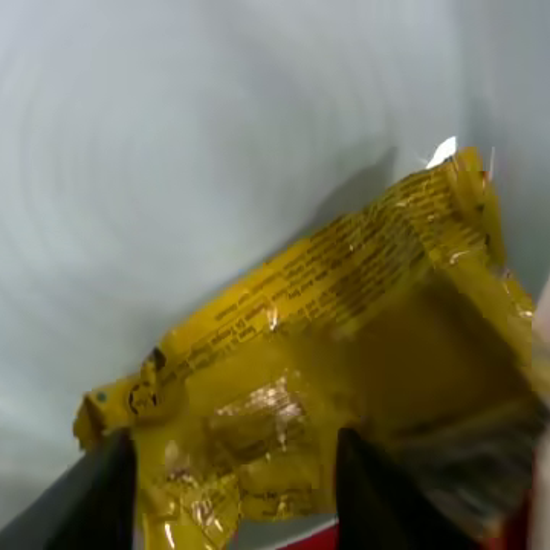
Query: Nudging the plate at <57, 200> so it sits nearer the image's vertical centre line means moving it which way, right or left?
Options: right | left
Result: right
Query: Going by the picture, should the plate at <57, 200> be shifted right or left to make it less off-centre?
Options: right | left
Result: right
